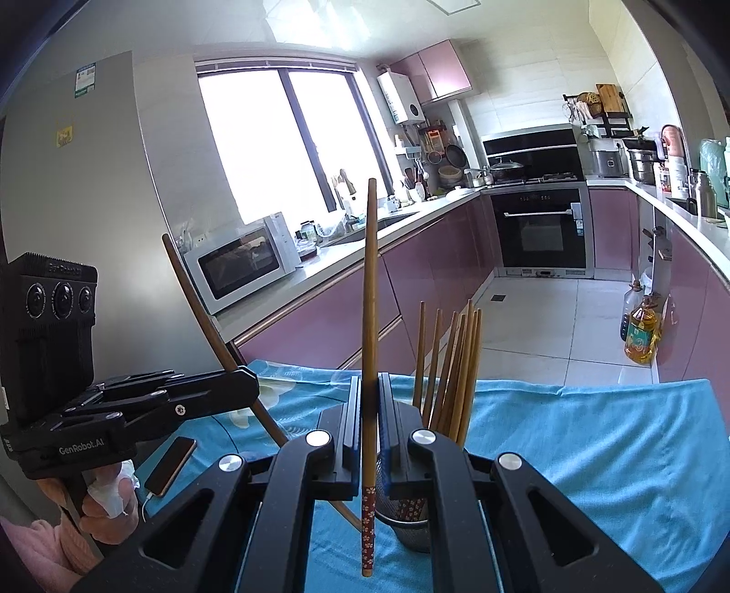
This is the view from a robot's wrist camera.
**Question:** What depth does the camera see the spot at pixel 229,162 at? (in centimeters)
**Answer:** around 128.3 cm

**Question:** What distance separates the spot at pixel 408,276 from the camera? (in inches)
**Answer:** around 54.8 in

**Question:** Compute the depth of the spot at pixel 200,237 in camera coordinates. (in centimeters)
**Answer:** around 113.9 cm

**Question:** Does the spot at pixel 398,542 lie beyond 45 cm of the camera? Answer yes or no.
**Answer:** no

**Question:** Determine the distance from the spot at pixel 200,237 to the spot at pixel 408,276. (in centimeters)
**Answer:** around 105.2 cm

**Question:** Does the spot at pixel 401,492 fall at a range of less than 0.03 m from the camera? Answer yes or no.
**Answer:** no

